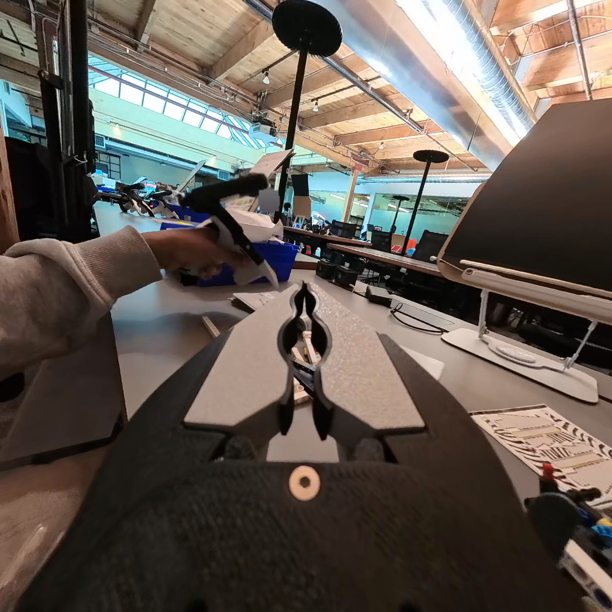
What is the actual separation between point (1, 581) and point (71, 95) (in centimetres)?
78.9

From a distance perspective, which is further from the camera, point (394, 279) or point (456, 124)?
point (456, 124)

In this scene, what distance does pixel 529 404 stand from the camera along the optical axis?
33.8 cm

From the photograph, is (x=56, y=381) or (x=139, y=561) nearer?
(x=139, y=561)

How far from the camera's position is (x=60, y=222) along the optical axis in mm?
653

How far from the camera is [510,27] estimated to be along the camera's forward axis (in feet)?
8.57

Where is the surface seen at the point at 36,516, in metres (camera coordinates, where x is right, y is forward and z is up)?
(-0.213, 0.202, -0.166)

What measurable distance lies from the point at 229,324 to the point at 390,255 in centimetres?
239.0

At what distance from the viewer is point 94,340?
2.211ft

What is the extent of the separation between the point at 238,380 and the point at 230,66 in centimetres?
612.7

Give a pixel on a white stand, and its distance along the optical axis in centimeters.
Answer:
(516, 360), 45.8 centimeters

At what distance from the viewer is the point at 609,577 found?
10.3 centimetres

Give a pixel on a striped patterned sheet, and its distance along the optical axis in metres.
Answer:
(546, 440), 0.271 metres

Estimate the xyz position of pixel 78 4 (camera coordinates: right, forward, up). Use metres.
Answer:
(-0.429, 0.484, 0.569)

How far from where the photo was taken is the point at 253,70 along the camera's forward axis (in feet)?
15.48

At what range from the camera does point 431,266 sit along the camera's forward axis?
206.5cm

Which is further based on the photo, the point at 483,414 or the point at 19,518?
the point at 483,414

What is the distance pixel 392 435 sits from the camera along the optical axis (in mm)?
62

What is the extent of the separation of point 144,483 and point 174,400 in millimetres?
20
